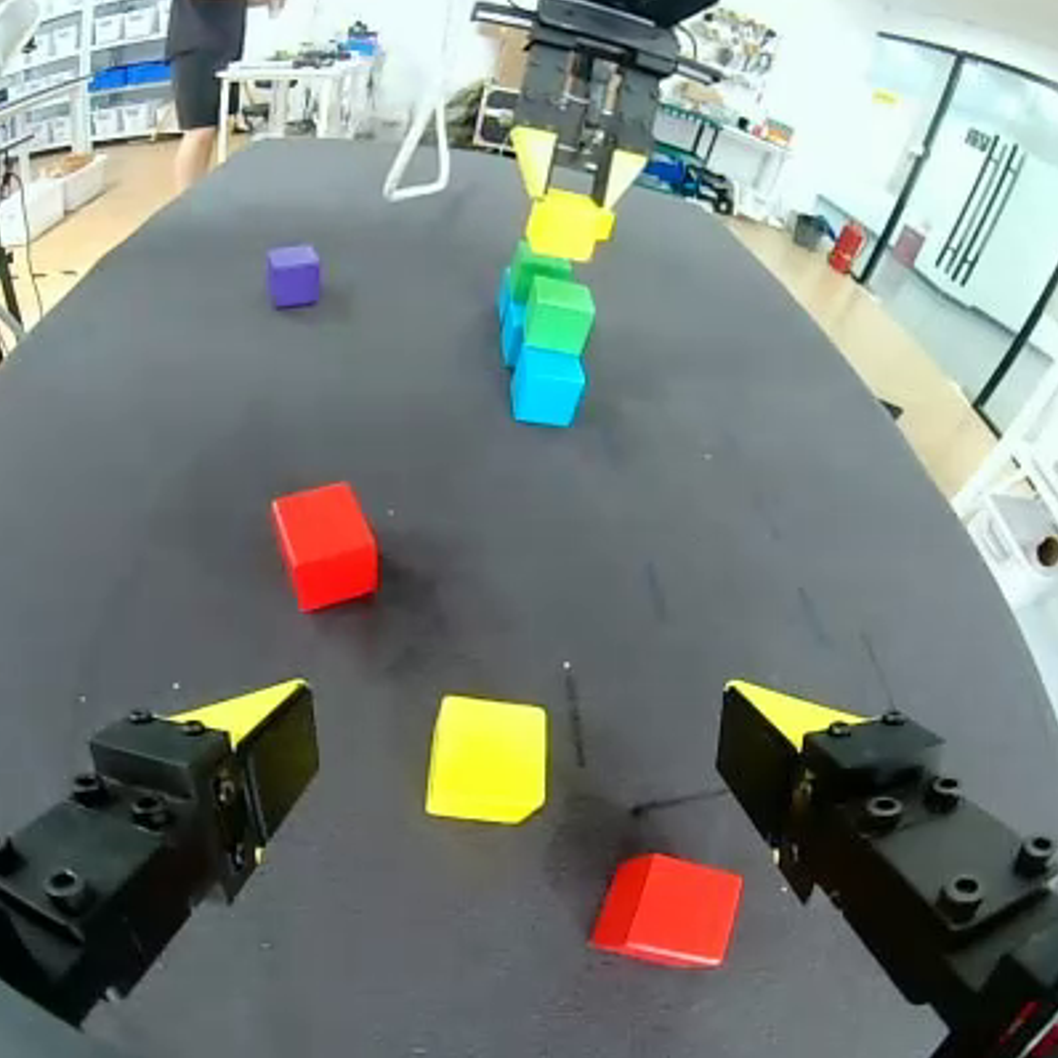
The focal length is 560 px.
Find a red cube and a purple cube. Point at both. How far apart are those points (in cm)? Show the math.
Red cube: at (322, 527), depth ≈ 17.9 cm
Purple cube: at (293, 267), depth ≈ 30.0 cm
Offset in the image plane ≈ 16.9 cm
Depth offset = 30.0 − 17.9 = 12.1 cm
Straight-line distance = √(offset in the image plane² + depth offset²) = √(16.9² + 12.1²) = 20.8 cm
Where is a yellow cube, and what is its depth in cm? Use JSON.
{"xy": [487, 745], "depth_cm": 14.2}
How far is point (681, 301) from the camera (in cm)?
45.2
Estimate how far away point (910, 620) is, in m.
0.254
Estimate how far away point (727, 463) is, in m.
0.306
